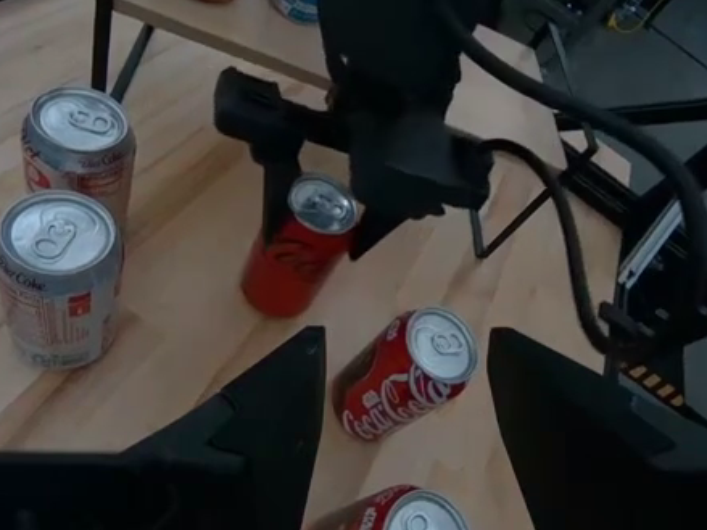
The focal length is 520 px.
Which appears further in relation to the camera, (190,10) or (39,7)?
(39,7)

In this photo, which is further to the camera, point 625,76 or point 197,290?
point 625,76

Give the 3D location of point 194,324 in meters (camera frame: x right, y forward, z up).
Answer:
(-0.124, 0.409, -0.046)

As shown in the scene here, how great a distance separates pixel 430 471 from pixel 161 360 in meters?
0.229

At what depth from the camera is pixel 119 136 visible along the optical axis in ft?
1.070

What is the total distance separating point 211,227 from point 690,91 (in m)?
4.275

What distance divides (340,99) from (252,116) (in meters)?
0.051

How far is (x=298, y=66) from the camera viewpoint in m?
0.394

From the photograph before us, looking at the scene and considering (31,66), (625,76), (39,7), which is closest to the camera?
(31,66)

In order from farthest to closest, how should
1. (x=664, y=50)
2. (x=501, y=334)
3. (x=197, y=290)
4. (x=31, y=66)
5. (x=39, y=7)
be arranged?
(x=664, y=50), (x=39, y=7), (x=31, y=66), (x=197, y=290), (x=501, y=334)

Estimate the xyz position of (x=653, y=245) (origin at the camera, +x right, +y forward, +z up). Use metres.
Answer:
(0.389, 0.667, 0.025)

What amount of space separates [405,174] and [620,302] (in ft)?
1.670

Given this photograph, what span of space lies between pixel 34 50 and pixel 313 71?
289mm

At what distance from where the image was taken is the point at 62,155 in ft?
1.015

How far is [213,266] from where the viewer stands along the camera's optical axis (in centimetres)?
44.4

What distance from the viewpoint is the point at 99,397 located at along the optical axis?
355mm

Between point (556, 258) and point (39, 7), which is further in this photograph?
point (556, 258)

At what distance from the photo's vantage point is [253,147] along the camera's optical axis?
0.290 metres

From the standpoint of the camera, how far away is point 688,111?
609 mm

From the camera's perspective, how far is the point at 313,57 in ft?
1.334

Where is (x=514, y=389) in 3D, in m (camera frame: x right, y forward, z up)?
(0.028, 0.091, -0.022)

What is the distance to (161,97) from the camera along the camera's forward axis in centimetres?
52.1

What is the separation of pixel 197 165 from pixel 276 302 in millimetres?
168
